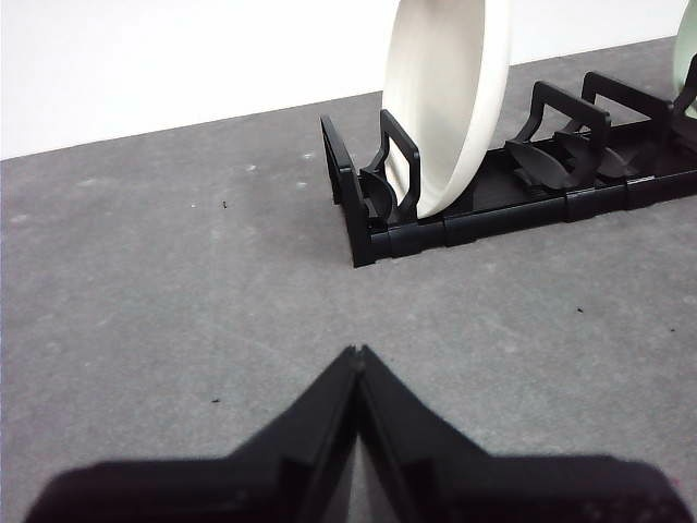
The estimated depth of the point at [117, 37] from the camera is 0.619 metres.
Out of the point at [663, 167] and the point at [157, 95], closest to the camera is the point at [663, 167].
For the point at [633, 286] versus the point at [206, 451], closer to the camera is the point at [206, 451].
